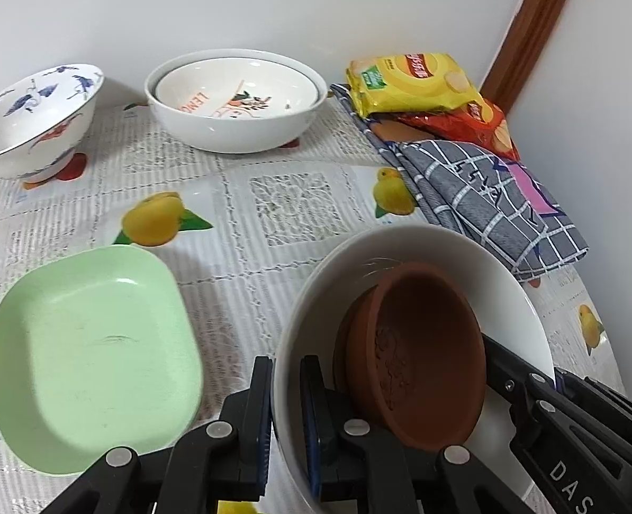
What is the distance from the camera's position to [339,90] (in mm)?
452

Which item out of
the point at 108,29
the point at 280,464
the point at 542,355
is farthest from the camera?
the point at 108,29

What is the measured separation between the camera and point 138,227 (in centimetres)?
24.2

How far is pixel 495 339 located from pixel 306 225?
19.6cm

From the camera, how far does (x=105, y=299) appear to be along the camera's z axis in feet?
0.623

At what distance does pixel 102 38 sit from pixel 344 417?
0.456 meters

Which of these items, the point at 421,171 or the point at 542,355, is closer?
the point at 542,355

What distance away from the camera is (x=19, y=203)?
9.07 inches

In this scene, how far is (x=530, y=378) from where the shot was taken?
0.342 feet

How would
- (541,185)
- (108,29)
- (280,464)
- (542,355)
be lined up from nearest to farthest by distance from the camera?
1. (542,355)
2. (280,464)
3. (108,29)
4. (541,185)

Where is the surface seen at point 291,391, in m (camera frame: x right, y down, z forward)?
(-0.007, 0.041, 0.095)

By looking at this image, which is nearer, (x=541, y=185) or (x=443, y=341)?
(x=443, y=341)

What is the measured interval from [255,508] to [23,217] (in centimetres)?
32.9

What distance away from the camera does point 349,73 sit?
432 mm

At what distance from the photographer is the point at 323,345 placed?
0.117 metres

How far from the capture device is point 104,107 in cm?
34.0

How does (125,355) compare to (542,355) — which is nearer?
(542,355)

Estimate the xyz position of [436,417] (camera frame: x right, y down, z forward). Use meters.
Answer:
(0.051, 0.065, 0.116)

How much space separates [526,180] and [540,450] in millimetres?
430

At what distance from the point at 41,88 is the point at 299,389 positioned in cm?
44.6

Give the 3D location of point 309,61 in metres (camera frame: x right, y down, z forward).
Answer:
(-0.003, -0.294, 0.427)

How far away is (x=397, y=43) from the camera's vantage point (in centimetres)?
44.1

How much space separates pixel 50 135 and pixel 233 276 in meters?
0.214
